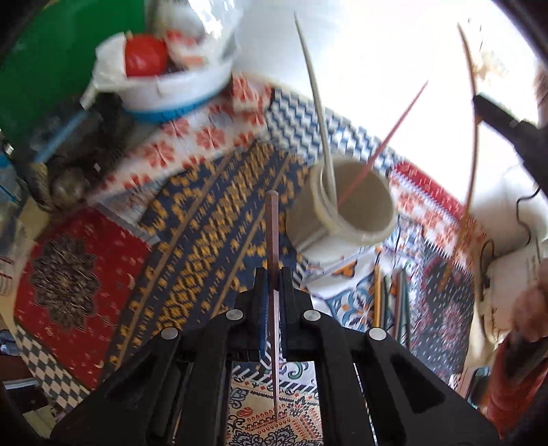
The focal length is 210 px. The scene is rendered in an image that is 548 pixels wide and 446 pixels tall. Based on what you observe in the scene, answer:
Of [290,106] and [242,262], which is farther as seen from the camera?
[290,106]

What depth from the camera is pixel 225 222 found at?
23.2 cm

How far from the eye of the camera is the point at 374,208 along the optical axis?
197 mm

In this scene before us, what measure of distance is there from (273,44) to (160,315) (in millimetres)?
388

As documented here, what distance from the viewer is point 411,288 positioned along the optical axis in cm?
26.4

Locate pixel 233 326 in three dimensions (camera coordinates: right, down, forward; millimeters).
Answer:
(-16, 40, 72)

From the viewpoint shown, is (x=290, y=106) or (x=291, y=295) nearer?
(x=291, y=295)

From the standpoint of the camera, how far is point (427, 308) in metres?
0.26

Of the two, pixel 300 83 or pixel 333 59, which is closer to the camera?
pixel 333 59

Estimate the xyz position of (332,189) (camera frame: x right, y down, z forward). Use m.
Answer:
(0.052, -0.028, 0.181)

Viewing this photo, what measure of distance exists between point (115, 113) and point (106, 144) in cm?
4.1

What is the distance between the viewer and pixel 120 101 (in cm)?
17.0

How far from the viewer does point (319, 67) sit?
0.827 ft

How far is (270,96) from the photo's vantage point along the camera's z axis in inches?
12.32

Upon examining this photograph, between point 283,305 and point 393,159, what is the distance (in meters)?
0.34

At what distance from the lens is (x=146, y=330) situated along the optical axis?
16.3cm

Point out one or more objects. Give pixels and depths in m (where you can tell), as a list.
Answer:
- patterned desk (206, 219): 0.227 m
- beige cup (353, 212): 0.215 m
- white chopstick (319, 112)
- brown chopstick (273, 233): 0.117 m

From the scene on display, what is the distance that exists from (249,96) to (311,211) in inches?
8.04
